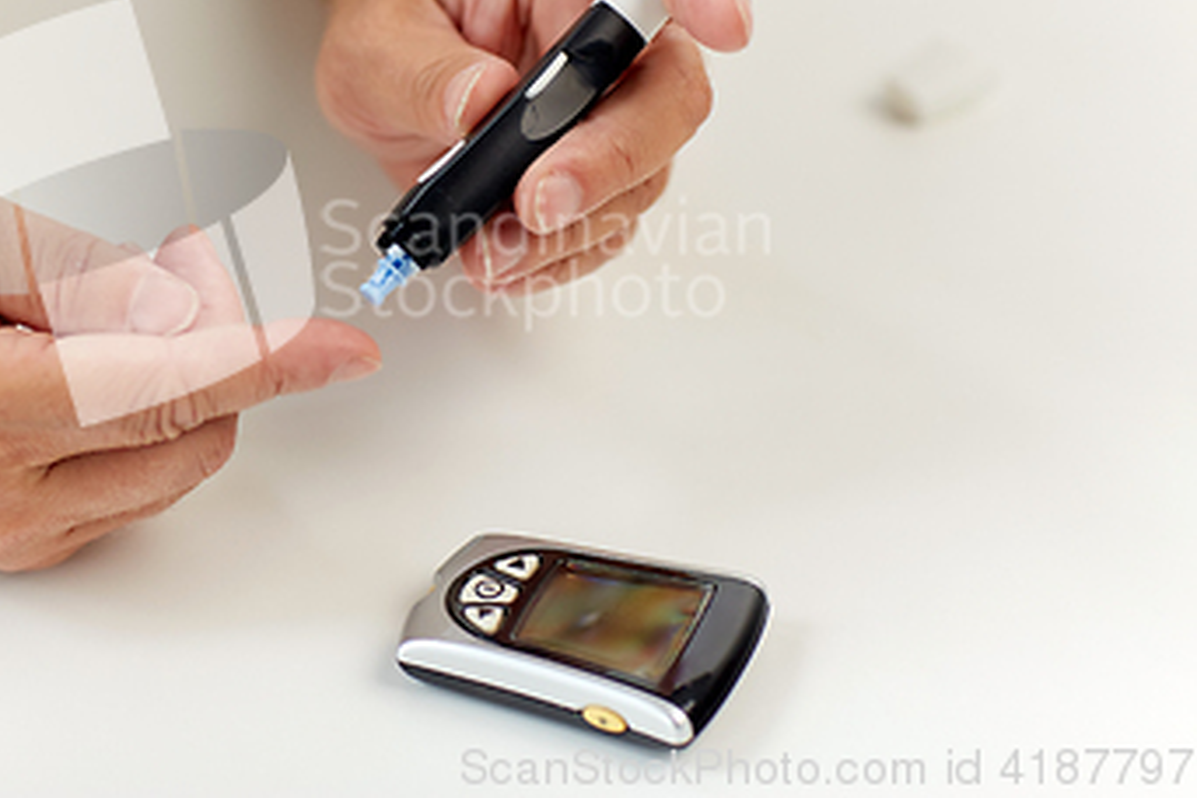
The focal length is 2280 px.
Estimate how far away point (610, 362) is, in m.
0.61
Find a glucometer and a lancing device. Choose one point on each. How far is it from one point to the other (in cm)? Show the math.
Glucometer: at (586, 635), depth ≈ 50.9 cm
Lancing device: at (516, 134), depth ≈ 56.0 cm
Gap across the image ≈ 11.4 cm
Depth gap = 56.0 - 50.9 = 5.1 cm
Distance = sqrt(gap across the image^2 + depth gap^2) = sqrt(11.4^2 + 5.1^2) = 12.5 cm
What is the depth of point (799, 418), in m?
0.58
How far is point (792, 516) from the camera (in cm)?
55.8
